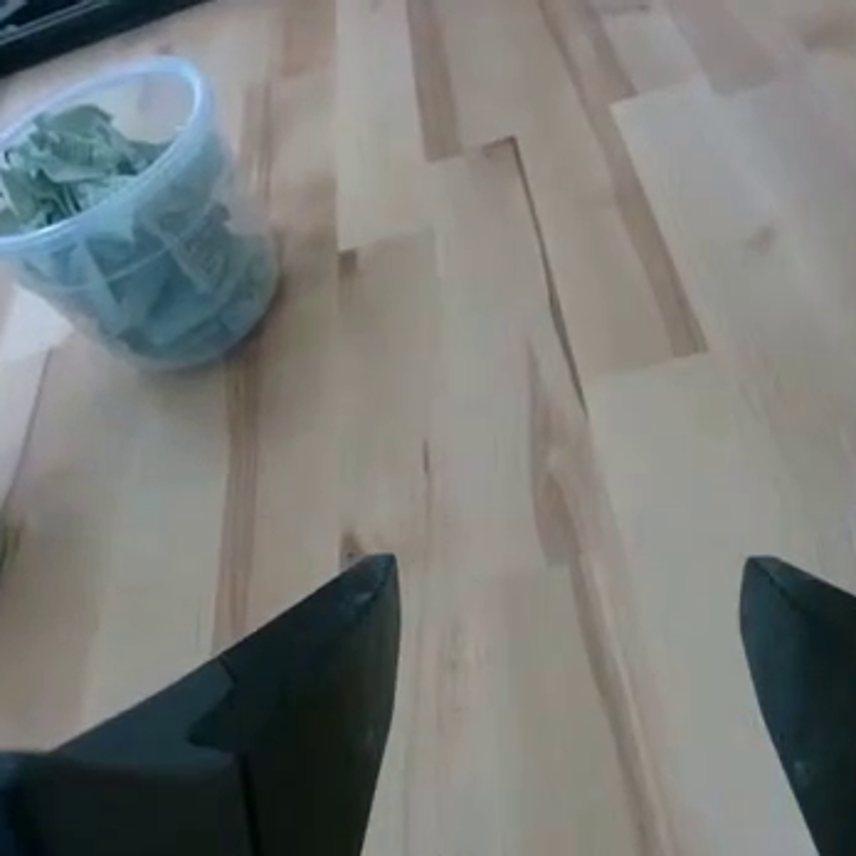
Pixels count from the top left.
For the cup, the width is 11.1 cm.
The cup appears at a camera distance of 25.1 cm.
